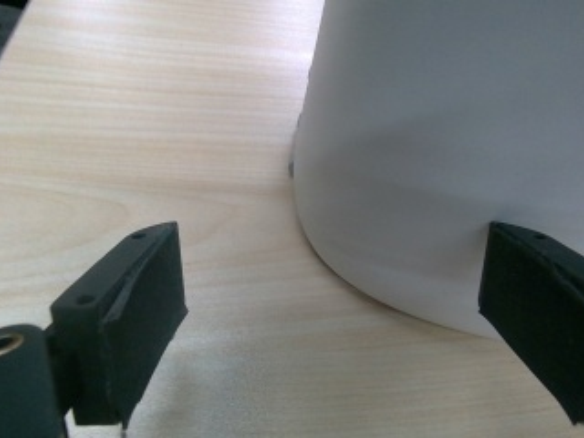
the point at [460, 130] vs the point at [491, 409] nearer: the point at [460, 130]
the point at [318, 265] camera depth: 16 centimetres
range to the point at [22, 396]: 5 centimetres
